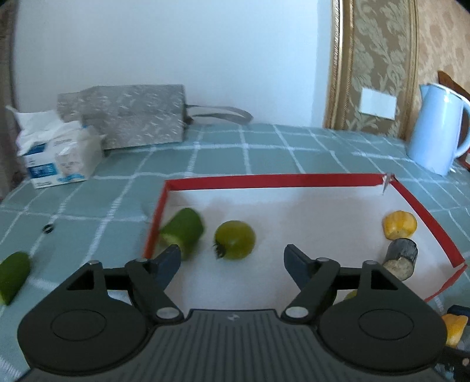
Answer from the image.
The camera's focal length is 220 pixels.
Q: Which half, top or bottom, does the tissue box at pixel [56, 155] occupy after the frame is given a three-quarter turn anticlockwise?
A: top
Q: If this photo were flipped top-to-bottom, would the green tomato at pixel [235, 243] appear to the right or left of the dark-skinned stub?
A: left
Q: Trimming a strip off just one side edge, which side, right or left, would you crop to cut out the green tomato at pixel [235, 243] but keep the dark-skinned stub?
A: left
